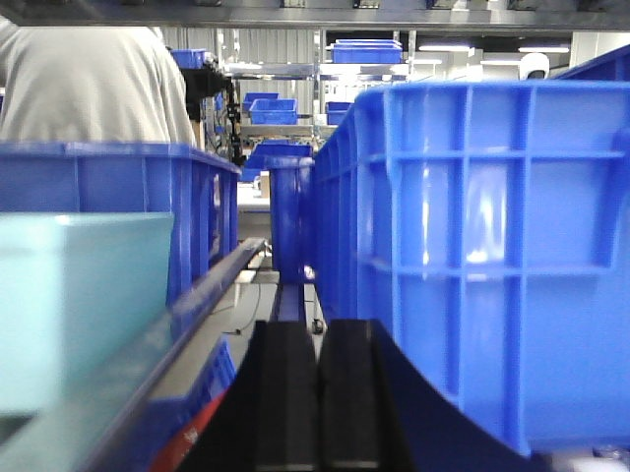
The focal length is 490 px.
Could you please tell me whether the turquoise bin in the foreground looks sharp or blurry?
Somewhat blurry

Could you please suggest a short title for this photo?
Plastic bins in a work area

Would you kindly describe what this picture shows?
A low view past dark gripper jaws shows a large blue ribbed plastic crate on the right, a light turquoise bin on the left, and more blue containers and metal shelving behind them.

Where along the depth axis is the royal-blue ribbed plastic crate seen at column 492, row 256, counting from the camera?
23.3 centimeters.

